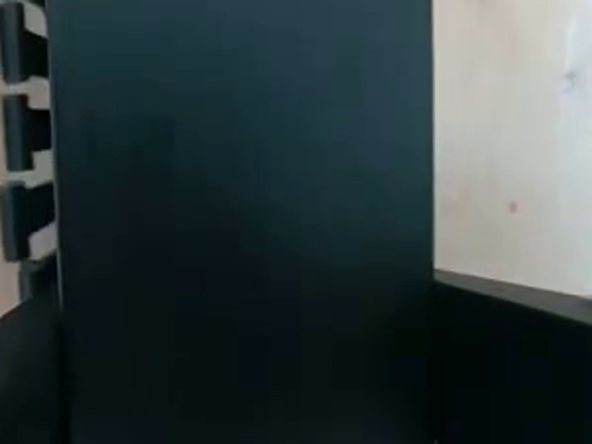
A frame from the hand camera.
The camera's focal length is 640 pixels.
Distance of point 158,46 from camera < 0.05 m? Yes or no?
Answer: No.
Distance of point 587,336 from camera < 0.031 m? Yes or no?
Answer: No.
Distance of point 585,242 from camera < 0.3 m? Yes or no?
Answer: Yes.
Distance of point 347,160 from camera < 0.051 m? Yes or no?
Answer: No.
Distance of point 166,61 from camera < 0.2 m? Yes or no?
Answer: Yes.
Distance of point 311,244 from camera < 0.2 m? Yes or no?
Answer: Yes.
